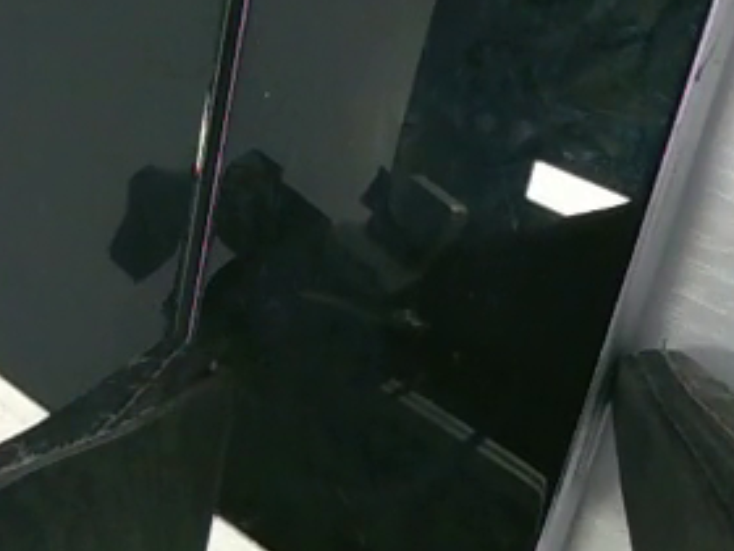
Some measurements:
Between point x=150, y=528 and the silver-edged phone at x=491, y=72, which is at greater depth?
silver-edged phone at x=491, y=72

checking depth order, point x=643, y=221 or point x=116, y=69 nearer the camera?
point x=643, y=221

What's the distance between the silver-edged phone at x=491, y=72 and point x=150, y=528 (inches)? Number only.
2.7

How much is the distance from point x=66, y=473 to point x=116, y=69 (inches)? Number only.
4.1

